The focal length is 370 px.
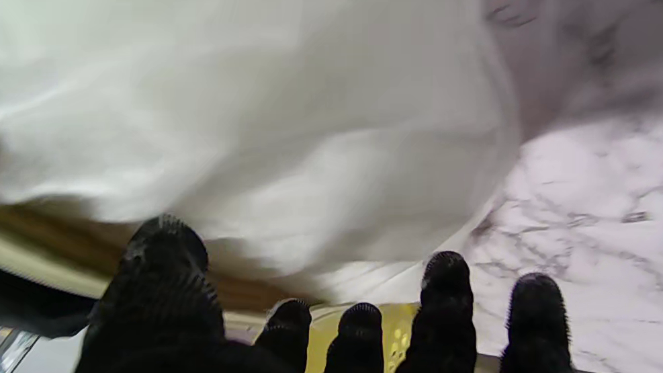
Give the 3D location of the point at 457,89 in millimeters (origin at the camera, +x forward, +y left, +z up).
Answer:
(150, -51, 39)

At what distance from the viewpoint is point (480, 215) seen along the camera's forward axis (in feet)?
0.796

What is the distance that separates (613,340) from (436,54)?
13.13 inches

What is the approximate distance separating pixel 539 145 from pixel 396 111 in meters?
0.083

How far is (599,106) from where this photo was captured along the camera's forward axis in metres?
0.157

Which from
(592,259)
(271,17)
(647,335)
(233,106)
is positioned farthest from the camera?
(647,335)

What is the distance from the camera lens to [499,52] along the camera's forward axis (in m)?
0.149

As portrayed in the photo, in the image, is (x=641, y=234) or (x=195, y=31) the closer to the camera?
(x=195, y=31)

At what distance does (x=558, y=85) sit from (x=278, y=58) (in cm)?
12.0

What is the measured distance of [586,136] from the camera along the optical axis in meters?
0.171

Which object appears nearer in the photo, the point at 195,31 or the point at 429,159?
the point at 195,31

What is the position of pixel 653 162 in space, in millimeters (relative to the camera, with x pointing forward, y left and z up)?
(168, -151, 11)

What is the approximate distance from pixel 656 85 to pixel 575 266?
155mm

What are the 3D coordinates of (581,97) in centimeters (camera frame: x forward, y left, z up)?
(15.8, -10.9, 3.9)

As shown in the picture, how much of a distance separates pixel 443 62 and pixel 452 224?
5.05 inches

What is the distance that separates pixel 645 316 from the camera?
0.876 ft

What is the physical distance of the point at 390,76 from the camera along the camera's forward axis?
0.489 ft

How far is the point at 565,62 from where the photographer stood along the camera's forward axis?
5.86 inches

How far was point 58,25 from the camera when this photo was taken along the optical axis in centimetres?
14.4

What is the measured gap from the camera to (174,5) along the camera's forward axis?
0.139m

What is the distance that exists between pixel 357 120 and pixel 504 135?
71 millimetres

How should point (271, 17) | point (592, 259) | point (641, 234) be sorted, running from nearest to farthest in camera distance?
point (271, 17)
point (641, 234)
point (592, 259)

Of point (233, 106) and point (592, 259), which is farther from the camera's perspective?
point (592, 259)
